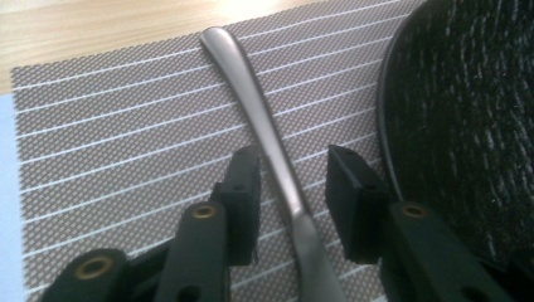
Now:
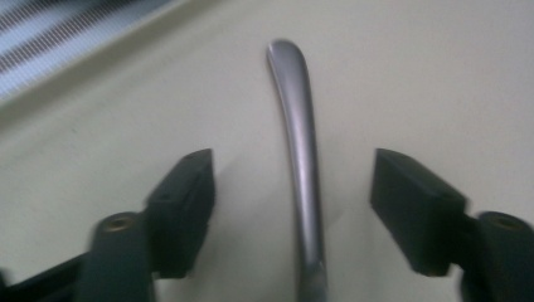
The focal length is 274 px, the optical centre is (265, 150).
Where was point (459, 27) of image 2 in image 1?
out of view
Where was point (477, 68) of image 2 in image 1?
out of view
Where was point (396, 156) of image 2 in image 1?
on the gripper
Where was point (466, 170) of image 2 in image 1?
out of view
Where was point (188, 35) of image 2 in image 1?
out of view
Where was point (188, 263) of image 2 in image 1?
on the gripper
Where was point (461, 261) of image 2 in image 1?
on the gripper
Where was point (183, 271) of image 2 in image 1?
on the gripper
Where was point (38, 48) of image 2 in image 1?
out of view
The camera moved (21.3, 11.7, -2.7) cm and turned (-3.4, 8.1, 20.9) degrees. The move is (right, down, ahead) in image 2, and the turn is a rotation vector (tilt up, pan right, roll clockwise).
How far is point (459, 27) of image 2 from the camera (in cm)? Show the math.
In image 1: out of view, so can't triangulate
Depth by eye ≈ 15.9 cm
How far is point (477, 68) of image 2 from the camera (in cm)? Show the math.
In image 1: out of view, so can't triangulate
Depth by eye ≈ 15.0 cm
